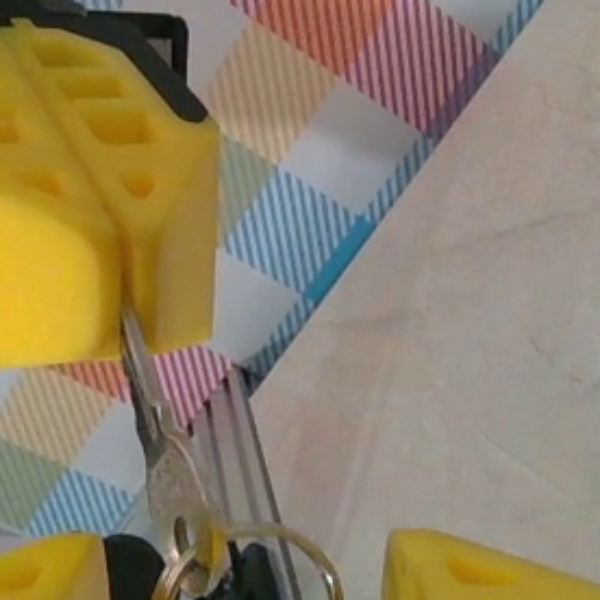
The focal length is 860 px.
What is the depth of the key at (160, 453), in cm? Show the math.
Real size ≈ 2.8 cm
Edges: (122, 347), (211, 590)
Size in the image = √((211 - 122)² + (590 - 347)²) = 259 px
Distance = focal length · real size / size in the image = 860 · 2.8 / 259 = 9.3 cm
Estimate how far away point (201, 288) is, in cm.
11.4
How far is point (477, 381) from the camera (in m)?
0.479
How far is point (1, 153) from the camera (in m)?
0.104
